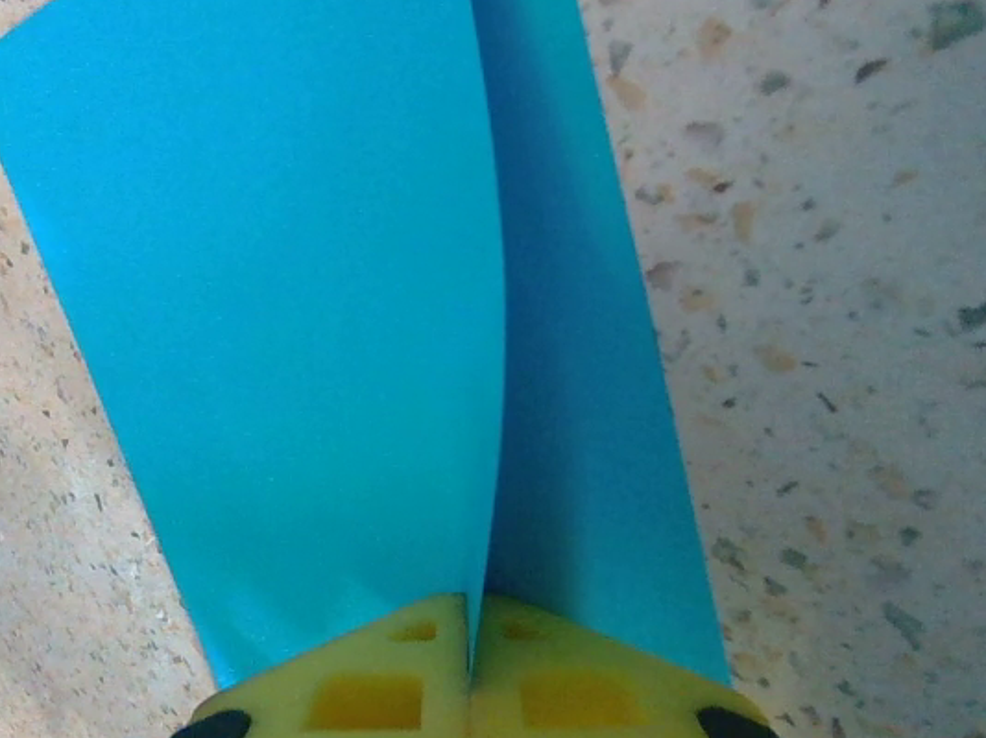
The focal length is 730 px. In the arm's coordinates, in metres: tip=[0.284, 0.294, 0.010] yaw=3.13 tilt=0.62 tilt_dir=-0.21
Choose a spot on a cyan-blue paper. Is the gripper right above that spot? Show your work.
Cyan-blue paper: pixel (276, 207)
Where the gripper would land: (477, 626)
Offset right in the picture ≈ -0.028 m
Offset up in the picture ≈ 0.052 m
Picture right, in the arm's axes = (cos(yaw), sin(yaw)) = (cos(3.13), sin(3.13)) = (-1.000, 0.012)
Picture up, in the arm's axes = (-sin(yaw), cos(yaw)) = (-0.012, -1.000)
Move = offset right × picture right + offset up × picture up = -0.028 × (-1.000, 0.012) + 0.052 × (-0.012, -1.000) = (0.027, -0.052) m
Target = tip + move = (0.284, 0.294) + (0.027, -0.052) = (0.311, 0.242) m
Length of the move = √(0.027² + (-0.052)²) = 0.059 m
Lined up (within 0.02 m)? 0.059 ≥ 0.02, so no
